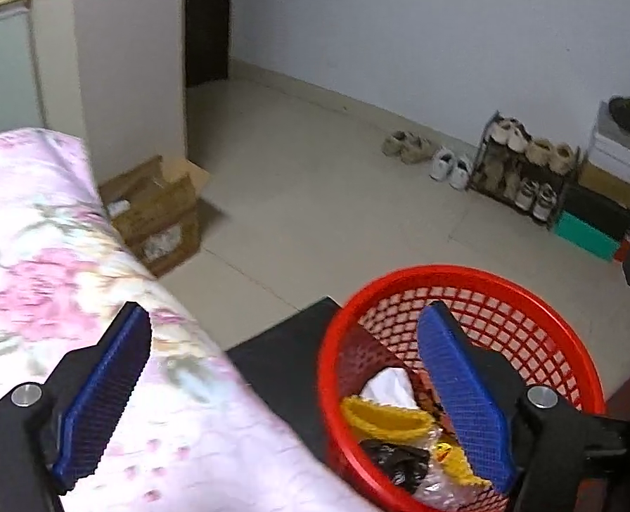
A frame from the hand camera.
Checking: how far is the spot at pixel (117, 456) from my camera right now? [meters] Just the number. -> 0.17
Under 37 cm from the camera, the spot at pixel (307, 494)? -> Yes
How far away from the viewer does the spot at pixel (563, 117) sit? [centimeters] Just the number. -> 152
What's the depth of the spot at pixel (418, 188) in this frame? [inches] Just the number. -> 65
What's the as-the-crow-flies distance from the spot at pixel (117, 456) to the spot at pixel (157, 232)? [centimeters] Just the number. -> 96
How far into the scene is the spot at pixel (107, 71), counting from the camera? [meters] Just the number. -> 0.86
